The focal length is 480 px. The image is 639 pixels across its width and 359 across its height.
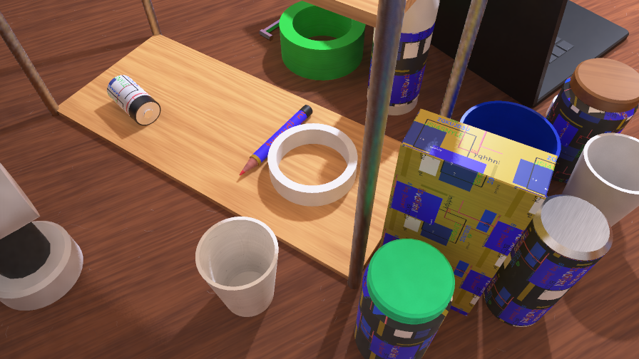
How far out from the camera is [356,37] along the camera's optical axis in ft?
1.93

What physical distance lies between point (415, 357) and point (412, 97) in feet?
1.00

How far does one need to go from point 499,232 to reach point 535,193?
49 millimetres

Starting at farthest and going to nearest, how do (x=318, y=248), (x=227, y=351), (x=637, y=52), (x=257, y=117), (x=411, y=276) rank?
(x=637, y=52), (x=257, y=117), (x=318, y=248), (x=227, y=351), (x=411, y=276)

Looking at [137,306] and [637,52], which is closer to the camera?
[137,306]

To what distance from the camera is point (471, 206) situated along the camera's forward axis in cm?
31.3

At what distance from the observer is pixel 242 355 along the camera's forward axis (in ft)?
1.33

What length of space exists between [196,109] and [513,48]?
368 millimetres

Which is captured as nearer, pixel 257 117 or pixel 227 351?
pixel 227 351

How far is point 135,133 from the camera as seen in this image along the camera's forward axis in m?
0.55

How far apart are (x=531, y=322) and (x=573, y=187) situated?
0.13m

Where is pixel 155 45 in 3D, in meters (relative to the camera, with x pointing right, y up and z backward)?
(-0.220, 0.180, -0.644)

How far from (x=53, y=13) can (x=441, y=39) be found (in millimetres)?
556

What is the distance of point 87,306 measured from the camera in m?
0.43

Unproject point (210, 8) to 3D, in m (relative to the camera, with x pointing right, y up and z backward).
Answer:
(-0.161, 0.254, -0.707)

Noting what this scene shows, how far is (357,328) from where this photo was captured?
382 millimetres

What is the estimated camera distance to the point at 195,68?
2.023 feet

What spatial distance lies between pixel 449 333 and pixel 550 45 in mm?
298

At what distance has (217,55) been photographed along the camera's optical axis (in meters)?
0.64

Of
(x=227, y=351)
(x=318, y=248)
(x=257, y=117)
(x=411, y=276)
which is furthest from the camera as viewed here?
(x=257, y=117)

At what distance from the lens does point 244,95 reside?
58.6cm

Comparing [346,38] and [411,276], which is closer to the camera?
[411,276]

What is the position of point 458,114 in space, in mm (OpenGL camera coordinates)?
(168, 79, -576)
